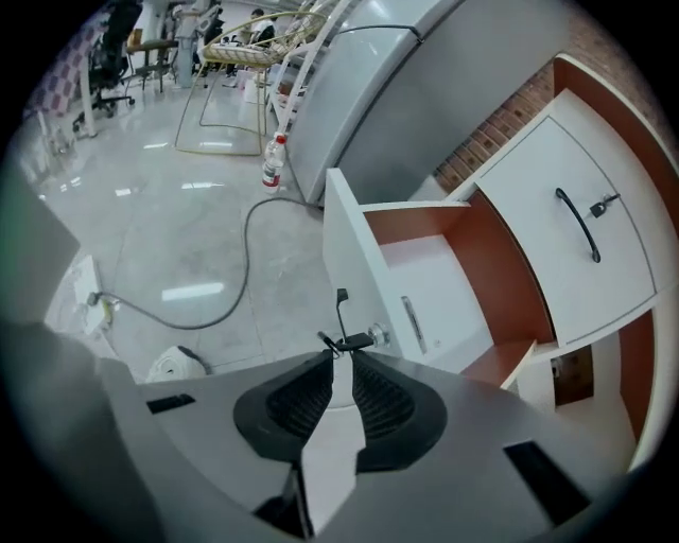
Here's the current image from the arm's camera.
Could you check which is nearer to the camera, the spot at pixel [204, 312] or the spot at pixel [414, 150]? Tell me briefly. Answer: The spot at pixel [204, 312] is nearer.
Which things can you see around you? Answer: I can see an open drawer, a white cabinet with a key in its lock, a grey appliance, a bottle, a cable on the floor, a gold-coloured wire-frame chair and an office chair.
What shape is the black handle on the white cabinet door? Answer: A curved bar
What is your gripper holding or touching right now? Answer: The gripper's tips are at a small black handle or key by the front of the open drawer, and seem to be gripping or touching it.
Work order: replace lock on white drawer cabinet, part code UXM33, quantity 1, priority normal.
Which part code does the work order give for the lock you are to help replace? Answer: UXM33
